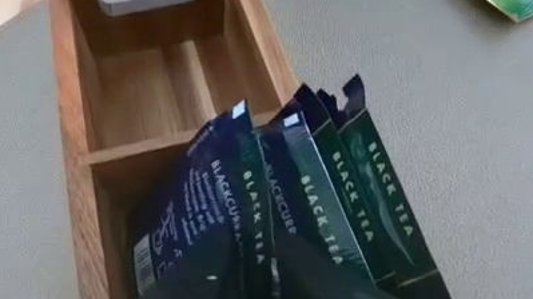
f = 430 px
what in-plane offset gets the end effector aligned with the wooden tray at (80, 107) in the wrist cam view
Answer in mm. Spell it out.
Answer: Left: fifty-two millimetres / up: twenty-five millimetres
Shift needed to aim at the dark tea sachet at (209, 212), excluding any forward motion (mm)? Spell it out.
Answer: Left: ten millimetres / up: eight millimetres
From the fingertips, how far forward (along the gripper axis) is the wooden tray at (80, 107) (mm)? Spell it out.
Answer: Forty-two millimetres
